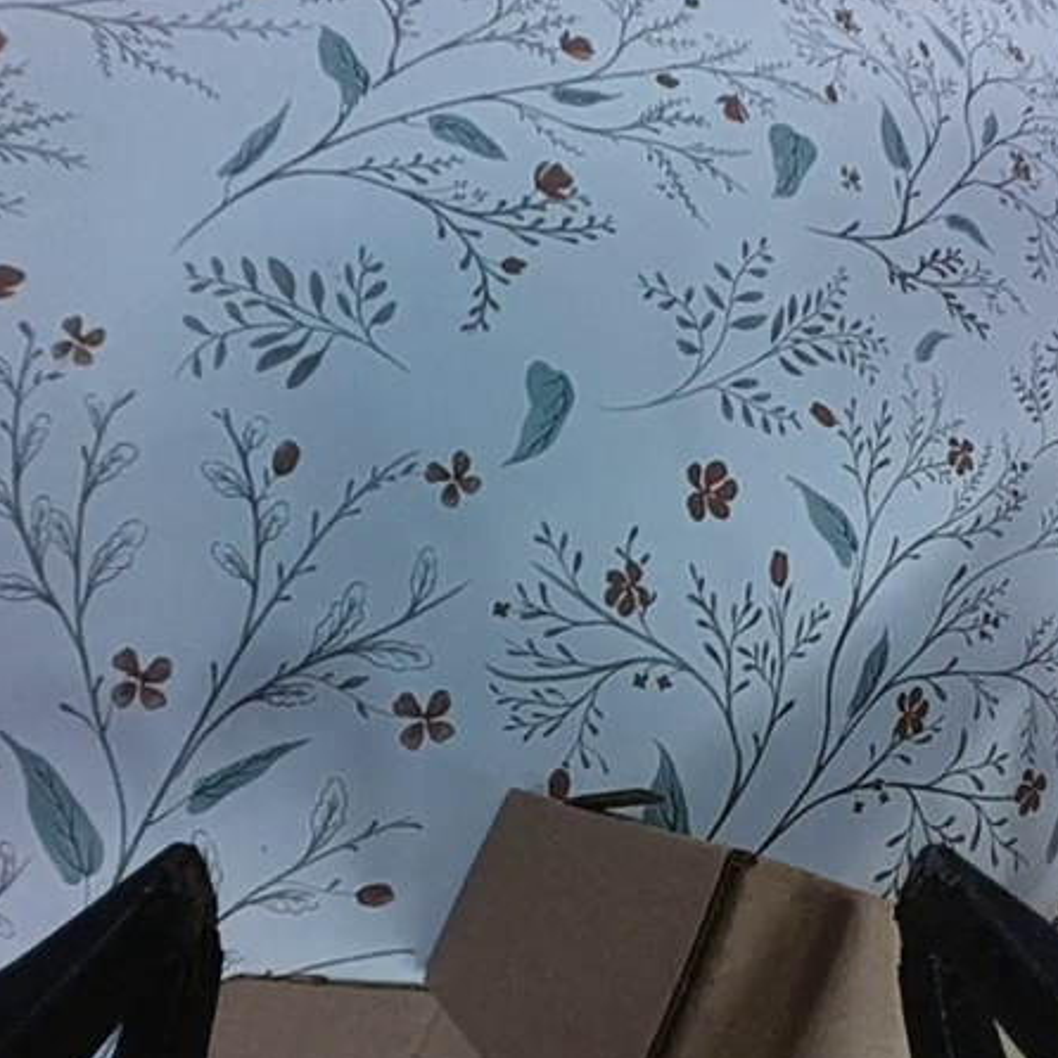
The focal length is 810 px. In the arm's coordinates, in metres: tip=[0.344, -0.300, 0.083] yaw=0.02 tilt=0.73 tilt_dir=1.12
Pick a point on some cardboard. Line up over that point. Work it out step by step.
Cardboard: pixel (606, 942)
Where the gripper would land: (419, 799)
Offset right in the image ≈ 0.018 m
Offset up in the image ≈ -0.015 m
Image right, in the arm's axes = (cos(yaw), sin(yaw)) = (cos(0.02), sin(0.02)) = (1.000, 0.020)
Image up, in the arm's axes = (-sin(yaw), cos(yaw)) = (-0.020, 1.000)
Move = offset right × image right + offset up × image up = 0.018 × (1.000, 0.020) + (-0.015) × (-0.020, 1.000) = (0.018, -0.015) m
Goal = tip + move = (0.344, -0.300) + (0.018, -0.015) = (0.362, -0.315) m
Distance to move = √(0.018² + (-0.015)²) = 0.023 m
Lined up already (within 0.02 m)? 0.023 ≥ 0.02, so no
